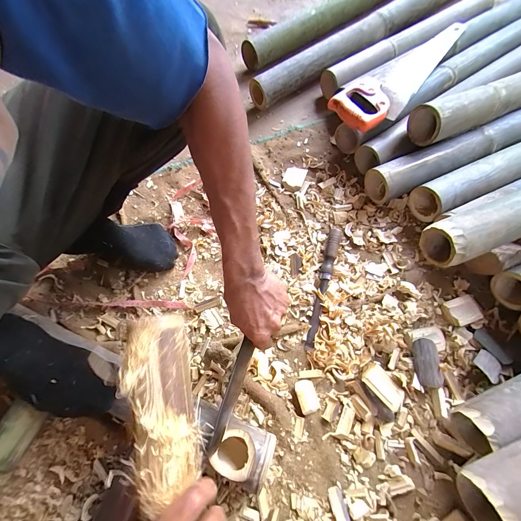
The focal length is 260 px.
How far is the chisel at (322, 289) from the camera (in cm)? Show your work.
Edges: (337, 228), (305, 349)
Real span ≈ 24.2 cm
Apparent span = sqrt((337 - 305)^2 + (349 - 228)^2) = 125 px
Depth = focal length * real span / apparent span = 260 * 24.2 / 125 = 50.3 cm
